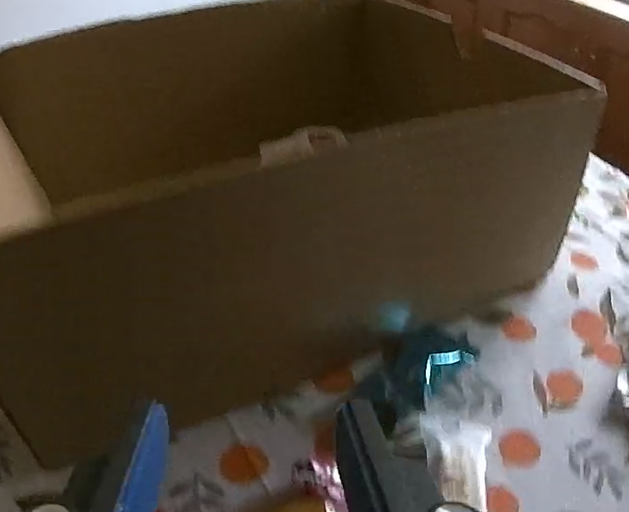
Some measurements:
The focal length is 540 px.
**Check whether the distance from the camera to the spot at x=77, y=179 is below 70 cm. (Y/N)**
Y.

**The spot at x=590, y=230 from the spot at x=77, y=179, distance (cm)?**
37.5

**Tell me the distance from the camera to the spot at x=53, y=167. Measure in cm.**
34.8

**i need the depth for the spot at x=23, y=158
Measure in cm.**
32.6

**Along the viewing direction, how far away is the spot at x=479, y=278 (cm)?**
26.9

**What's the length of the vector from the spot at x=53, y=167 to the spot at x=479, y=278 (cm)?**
29.1

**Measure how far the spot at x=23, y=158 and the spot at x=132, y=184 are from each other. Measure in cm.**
8.8

